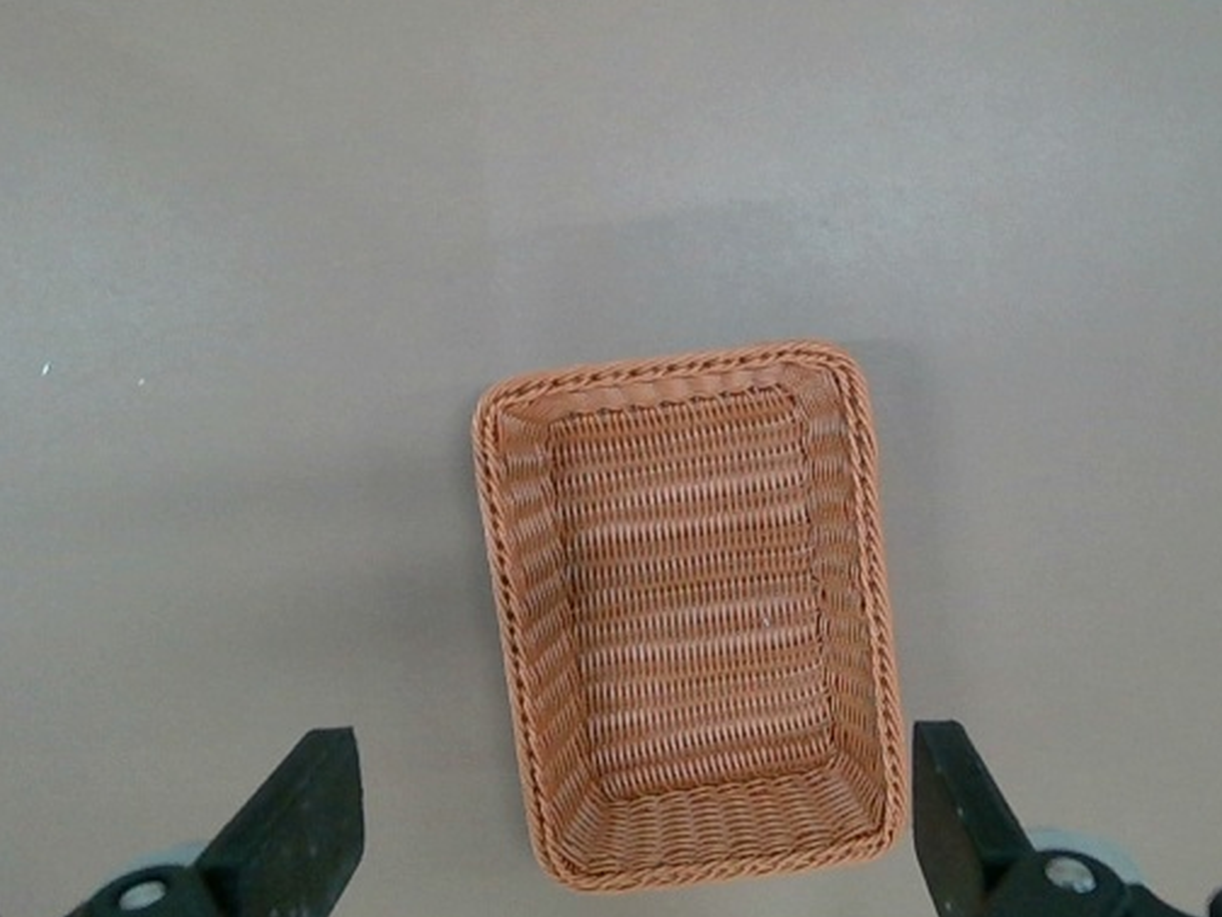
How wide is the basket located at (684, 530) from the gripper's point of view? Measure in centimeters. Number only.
24.1
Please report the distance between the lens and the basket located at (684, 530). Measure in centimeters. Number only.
64.2
